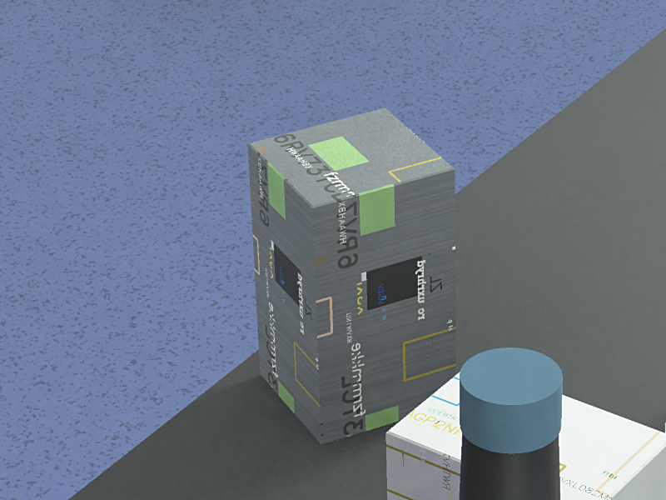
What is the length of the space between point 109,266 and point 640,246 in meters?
1.67

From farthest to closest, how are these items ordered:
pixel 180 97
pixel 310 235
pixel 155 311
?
pixel 180 97, pixel 155 311, pixel 310 235

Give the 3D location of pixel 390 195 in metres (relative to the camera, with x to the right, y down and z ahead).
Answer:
(0.027, -0.026, 1.152)

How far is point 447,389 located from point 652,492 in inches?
3.59

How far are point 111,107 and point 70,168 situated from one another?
174 mm

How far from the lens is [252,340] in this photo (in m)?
2.82

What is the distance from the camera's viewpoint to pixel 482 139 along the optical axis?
321.8 centimetres

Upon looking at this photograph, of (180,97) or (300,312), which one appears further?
(180,97)

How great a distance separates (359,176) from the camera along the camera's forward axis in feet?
3.80

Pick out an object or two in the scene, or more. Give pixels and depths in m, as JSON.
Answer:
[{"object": "box", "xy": [353, 272], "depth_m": 1.163}]

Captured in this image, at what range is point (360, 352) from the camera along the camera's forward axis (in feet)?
3.90

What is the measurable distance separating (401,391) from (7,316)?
172.1 cm

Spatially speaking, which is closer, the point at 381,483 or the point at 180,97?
the point at 381,483

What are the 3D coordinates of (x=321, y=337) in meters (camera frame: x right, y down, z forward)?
(-0.005, 0.042, 1.172)

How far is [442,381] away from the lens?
122.1cm

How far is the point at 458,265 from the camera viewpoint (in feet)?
4.42

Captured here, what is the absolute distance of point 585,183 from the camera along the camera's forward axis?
1.42 metres

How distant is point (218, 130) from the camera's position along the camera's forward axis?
3.26m
